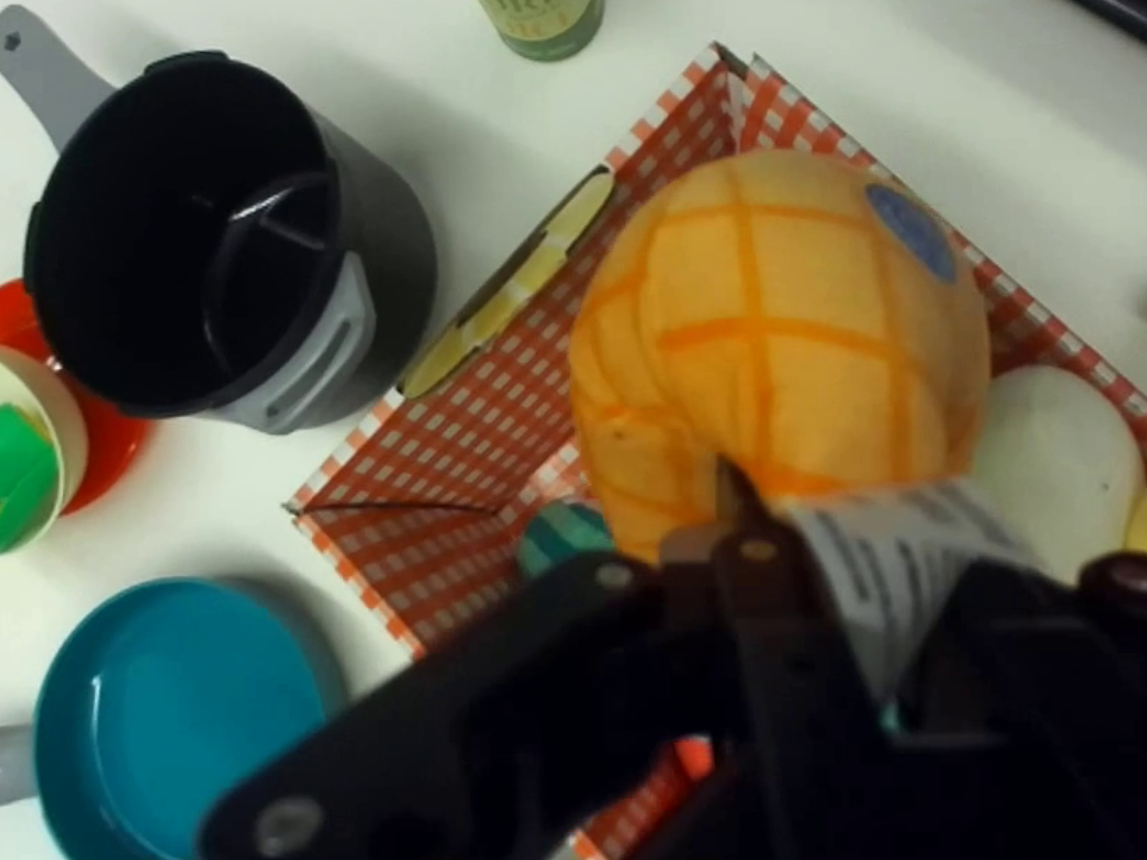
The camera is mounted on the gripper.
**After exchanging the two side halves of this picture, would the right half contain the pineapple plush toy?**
no

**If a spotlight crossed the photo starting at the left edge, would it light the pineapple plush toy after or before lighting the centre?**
after

